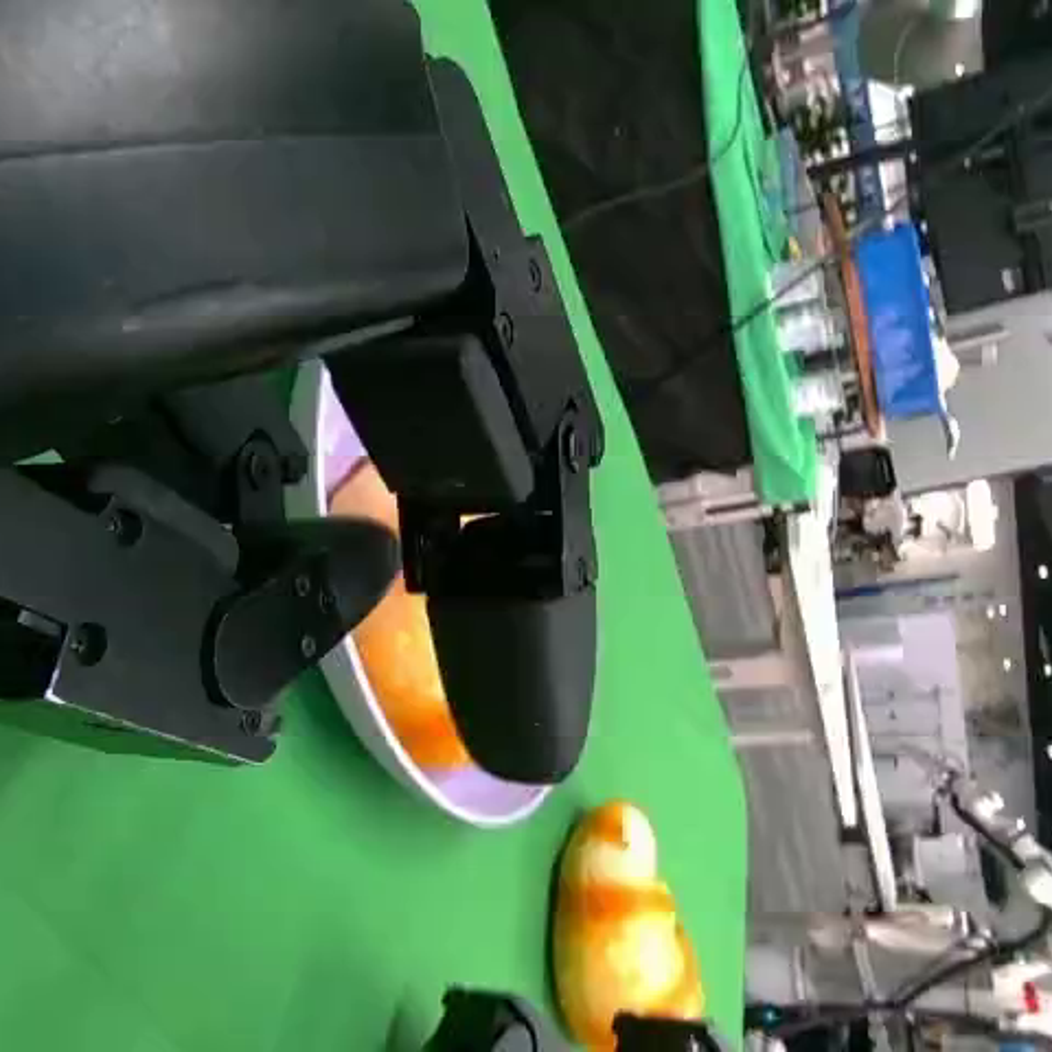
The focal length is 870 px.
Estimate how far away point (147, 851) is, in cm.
18.0
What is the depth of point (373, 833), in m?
0.26
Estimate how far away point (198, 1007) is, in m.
0.18
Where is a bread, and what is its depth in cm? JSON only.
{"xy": [621, 952], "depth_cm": 33.9}
